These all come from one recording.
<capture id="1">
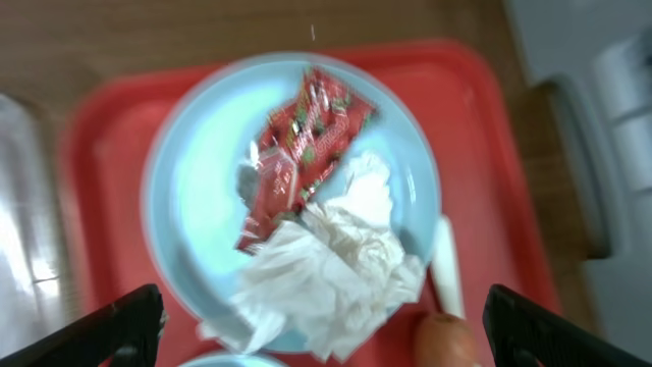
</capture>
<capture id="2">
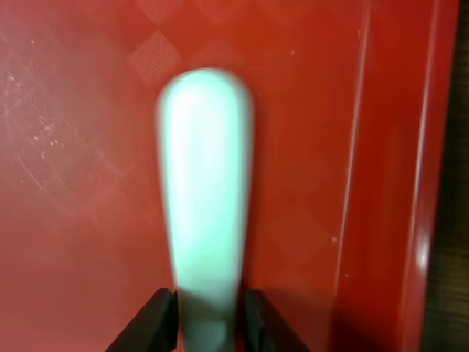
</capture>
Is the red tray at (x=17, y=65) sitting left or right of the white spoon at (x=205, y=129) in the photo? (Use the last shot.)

Left.

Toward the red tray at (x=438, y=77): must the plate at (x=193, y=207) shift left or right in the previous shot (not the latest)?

Right.

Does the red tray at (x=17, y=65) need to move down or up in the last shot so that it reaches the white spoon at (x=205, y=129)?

Down.

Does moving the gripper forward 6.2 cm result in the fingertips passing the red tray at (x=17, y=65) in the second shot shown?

Yes.

